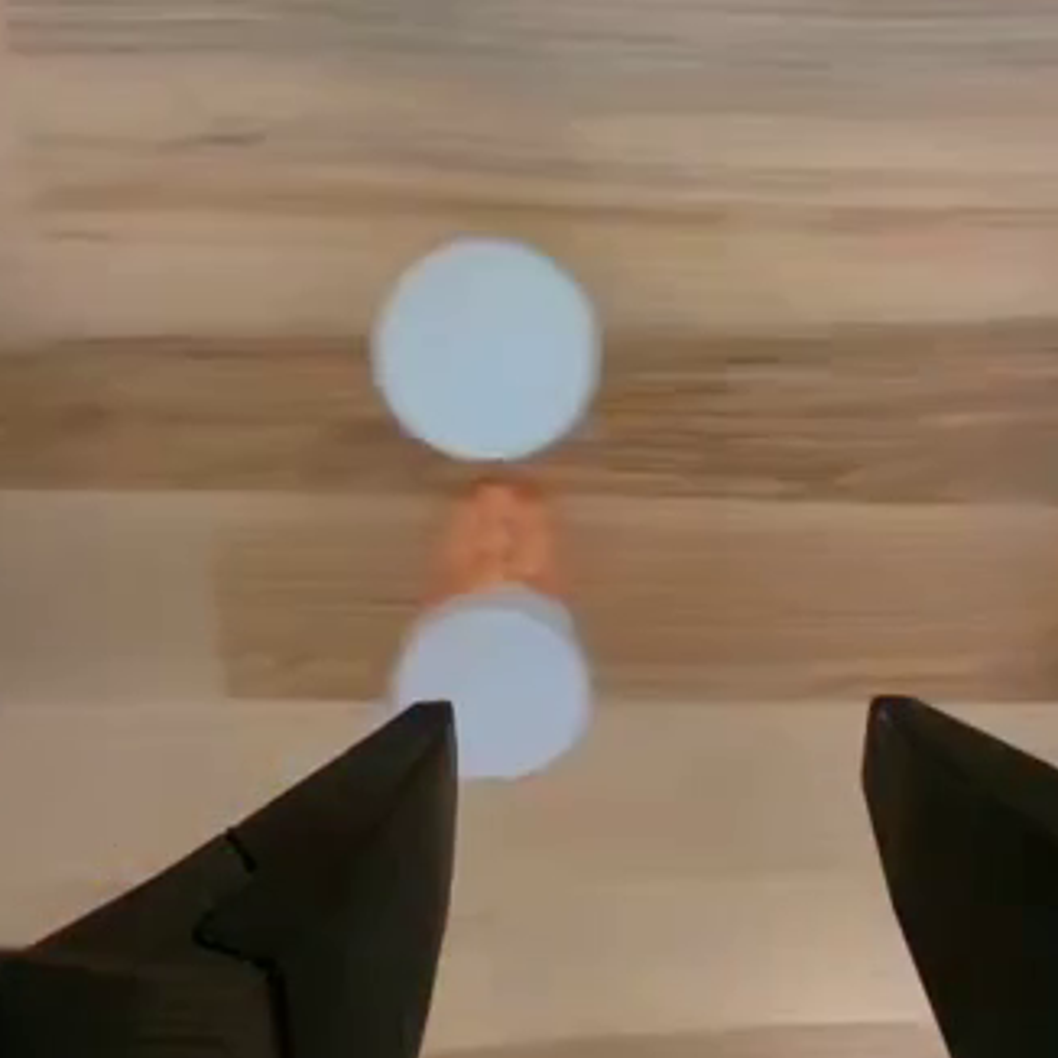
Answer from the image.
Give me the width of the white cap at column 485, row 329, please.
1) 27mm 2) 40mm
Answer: 1
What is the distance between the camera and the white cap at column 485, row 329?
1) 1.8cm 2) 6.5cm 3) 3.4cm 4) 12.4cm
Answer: 4
